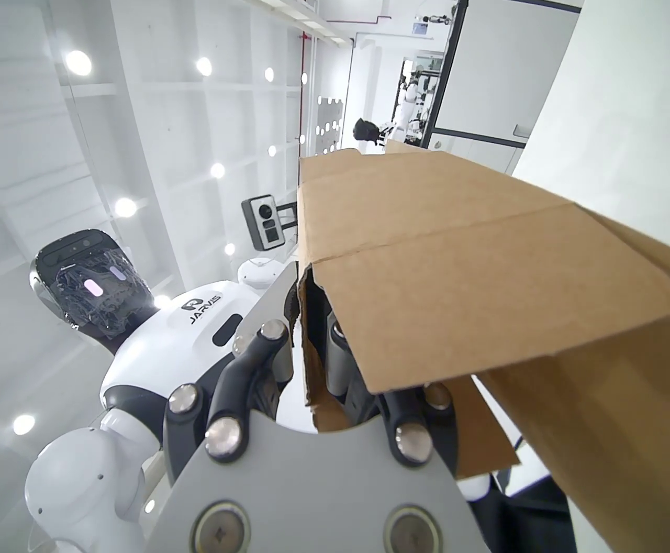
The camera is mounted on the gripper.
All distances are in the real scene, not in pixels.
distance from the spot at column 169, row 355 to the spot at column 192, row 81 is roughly 4.3 meters
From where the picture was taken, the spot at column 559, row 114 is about 0.4 meters away.
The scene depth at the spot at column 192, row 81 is 3.3 meters.
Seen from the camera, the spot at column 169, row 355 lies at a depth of 0.4 meters.
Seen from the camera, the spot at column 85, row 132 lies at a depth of 2.3 meters.
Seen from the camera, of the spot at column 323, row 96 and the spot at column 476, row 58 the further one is the spot at column 323, row 96.
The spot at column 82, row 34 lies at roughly 2.1 meters from the camera.
